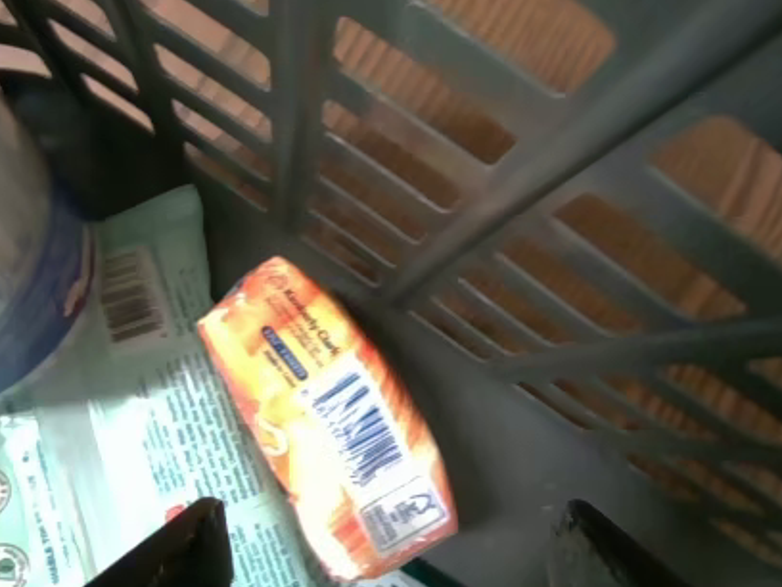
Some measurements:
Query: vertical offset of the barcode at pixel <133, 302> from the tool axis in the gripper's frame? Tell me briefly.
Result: 0.3 cm up relative to the gripper axis.
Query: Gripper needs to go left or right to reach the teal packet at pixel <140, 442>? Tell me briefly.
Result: Should be left.
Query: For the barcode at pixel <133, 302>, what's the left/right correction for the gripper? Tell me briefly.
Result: 6.6 cm to the left, roughly.
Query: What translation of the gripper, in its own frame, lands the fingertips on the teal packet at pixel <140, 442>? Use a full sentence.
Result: Move the gripper 6.1 cm to the left, 2.6 cm down and 5.6 cm forward.
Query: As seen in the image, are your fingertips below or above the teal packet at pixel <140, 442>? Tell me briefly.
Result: The fingertips appear below the teal packet at pixel <140, 442> in the image.
